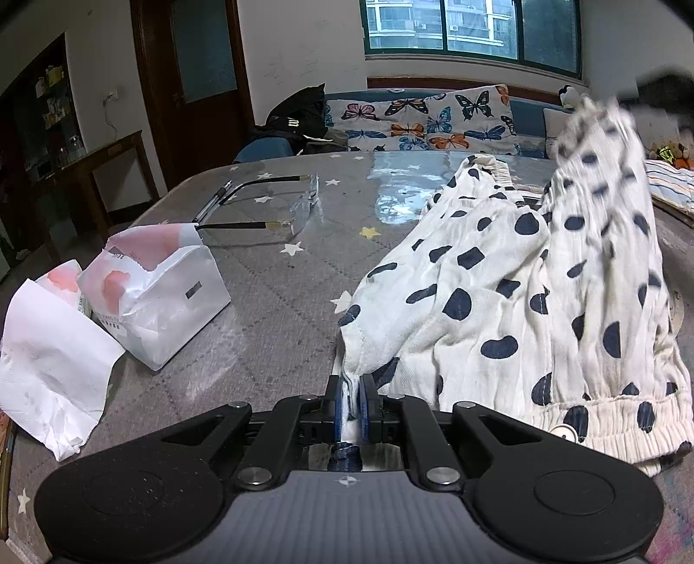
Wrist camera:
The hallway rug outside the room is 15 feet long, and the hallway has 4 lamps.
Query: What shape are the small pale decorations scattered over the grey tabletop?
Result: Five-pointed stars
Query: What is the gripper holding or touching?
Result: It has an edge of the white cloth with dark spots between its fingers.
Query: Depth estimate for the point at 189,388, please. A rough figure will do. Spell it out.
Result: eighteen centimetres
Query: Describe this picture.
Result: A black gripper is at a white garment with dark spots on a grey table, with eyeglasses and crumpled white paper packaging to the left and butterfly-patterned cushions by a window behind.
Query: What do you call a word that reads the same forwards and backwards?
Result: It is called a palindrome.
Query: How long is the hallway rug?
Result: The hallway rug is 15 feet long.
